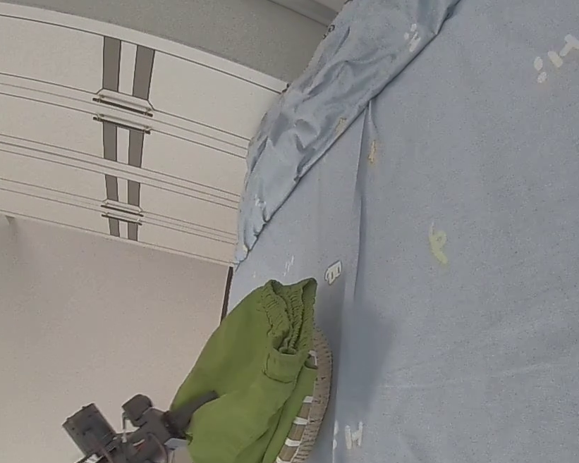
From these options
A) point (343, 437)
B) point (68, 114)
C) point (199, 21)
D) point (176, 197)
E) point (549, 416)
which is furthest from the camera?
point (176, 197)

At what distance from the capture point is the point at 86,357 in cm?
277.9

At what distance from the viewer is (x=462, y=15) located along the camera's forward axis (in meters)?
0.42

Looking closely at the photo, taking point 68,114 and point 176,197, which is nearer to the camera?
point 68,114

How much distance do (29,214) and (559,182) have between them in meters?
2.70

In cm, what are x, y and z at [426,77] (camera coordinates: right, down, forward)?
(17.4, -21.1, 46.0)

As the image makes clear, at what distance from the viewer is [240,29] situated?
1.31 metres

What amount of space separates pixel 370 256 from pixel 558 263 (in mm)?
262

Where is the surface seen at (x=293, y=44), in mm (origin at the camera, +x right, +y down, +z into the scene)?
(-1, -721, 1380)

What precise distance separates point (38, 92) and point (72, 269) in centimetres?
199.7

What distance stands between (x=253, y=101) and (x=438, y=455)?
4.354 feet

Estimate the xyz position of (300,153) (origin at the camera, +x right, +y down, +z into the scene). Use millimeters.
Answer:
(22, -172, 812)

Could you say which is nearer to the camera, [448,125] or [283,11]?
[448,125]

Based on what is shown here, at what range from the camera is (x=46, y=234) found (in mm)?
2964

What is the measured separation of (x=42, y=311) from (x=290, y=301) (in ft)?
10.48

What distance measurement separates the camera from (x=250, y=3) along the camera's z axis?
55.78 inches

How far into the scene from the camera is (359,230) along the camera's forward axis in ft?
1.65

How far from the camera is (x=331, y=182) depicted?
671 millimetres

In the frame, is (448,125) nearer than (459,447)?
No

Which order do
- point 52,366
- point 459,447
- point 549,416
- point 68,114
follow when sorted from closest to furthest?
point 549,416 < point 459,447 < point 68,114 < point 52,366

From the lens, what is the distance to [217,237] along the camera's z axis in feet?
7.52

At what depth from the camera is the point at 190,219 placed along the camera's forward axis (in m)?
2.12

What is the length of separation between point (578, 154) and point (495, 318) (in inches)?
5.44
